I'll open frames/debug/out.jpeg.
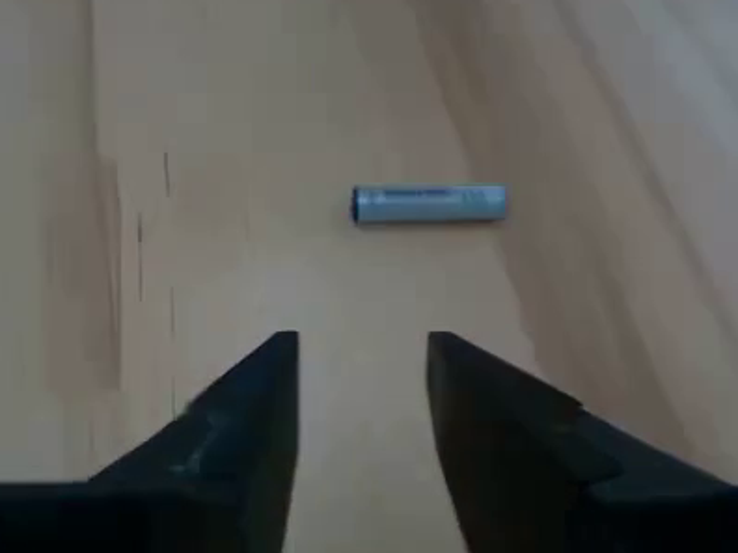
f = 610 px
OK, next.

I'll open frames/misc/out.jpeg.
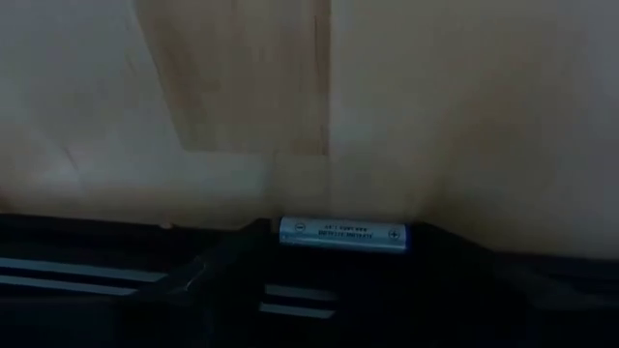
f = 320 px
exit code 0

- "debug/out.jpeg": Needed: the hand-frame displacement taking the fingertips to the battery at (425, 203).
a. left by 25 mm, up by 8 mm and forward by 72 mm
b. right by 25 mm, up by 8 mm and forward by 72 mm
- b.
